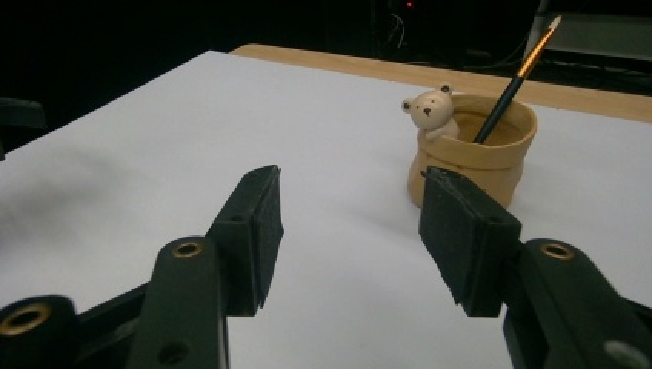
The surface at (574, 29) and the surface at (597, 319): which of them is farther from the lens? Return JSON.
Answer: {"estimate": "surface at (574, 29)"}
In this picture, how far from the camera is the surface at (40, 334) (centimetres)? Return JSON.
Answer: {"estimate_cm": 5.3}
Which has the larger distance to the camera, the surface at (29, 192) or the surface at (345, 265)? Return JSON.
Answer: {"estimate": "surface at (29, 192)"}
The surface at (106, 240) — depth (centimetres)? Return JSON.
Answer: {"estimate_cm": 31.3}
